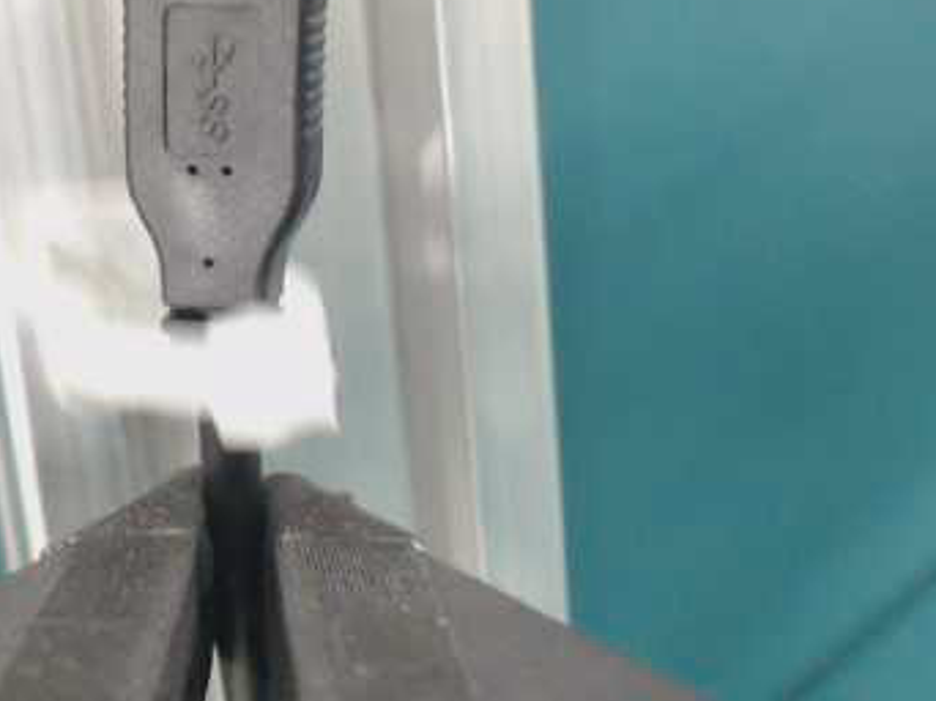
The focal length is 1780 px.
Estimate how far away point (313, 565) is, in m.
0.122
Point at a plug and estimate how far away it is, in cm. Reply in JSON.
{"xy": [223, 15], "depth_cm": 14.0}
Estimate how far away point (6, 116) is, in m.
0.176
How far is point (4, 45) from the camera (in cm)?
17.4
